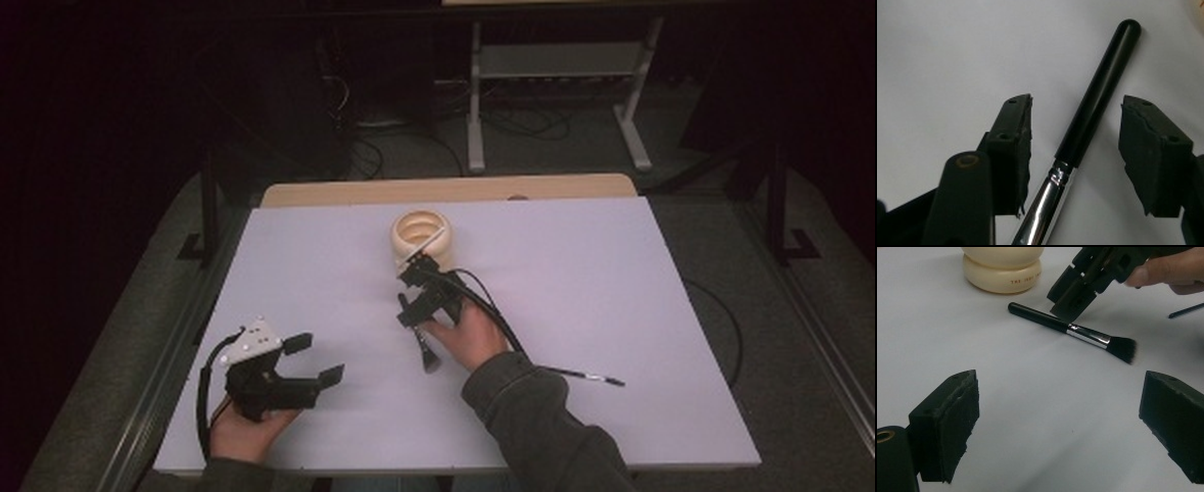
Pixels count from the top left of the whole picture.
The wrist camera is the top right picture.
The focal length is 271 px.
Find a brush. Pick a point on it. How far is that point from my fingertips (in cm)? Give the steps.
Where the fingertips would meet: pixel (1071, 111), depth ≈ 11.2 cm
Brush: pixel (1095, 96), depth ≈ 12.7 cm
Ahead = object depth − fingertip depth = 12.7 − 11.2 = 1.5 cm
Right of the fingertips ≈ 1.3 cm
Down from the fingertips ≈ -0.6 cm
Distance = √(ahead² + right² + down²) = √(1.5² + 1.3² + (-0.6)²) = 2.1 cm
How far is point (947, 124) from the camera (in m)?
0.148
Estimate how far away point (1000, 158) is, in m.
0.071
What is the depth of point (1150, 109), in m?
0.082
